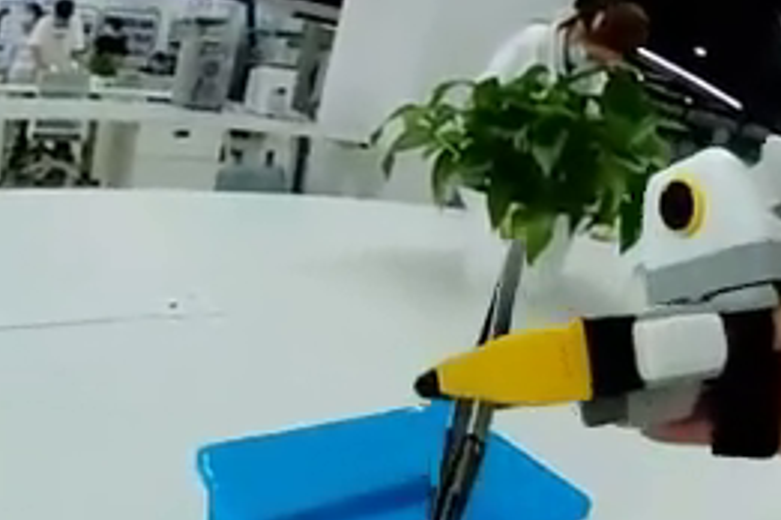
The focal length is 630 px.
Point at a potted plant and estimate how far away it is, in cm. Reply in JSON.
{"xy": [555, 150], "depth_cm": 68.5}
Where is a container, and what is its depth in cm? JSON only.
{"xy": [315, 503], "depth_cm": 33.3}
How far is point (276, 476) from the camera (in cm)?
30.9
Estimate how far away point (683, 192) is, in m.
0.26
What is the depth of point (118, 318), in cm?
50.3
